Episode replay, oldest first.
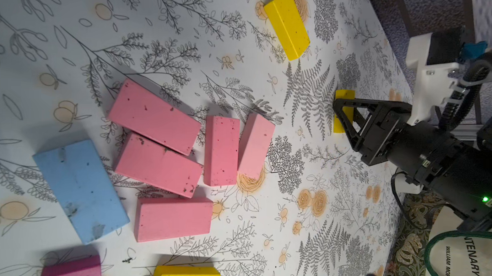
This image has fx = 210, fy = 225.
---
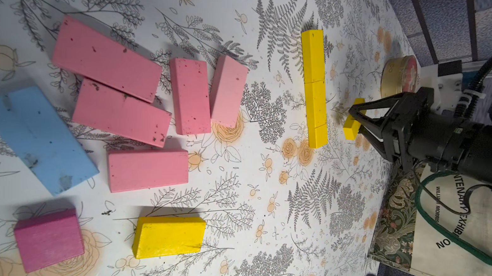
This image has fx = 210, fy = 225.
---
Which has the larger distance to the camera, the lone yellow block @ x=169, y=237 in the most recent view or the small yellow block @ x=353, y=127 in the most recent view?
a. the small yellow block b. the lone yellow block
a.
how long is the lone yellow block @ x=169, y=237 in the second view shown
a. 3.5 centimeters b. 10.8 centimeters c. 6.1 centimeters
c.
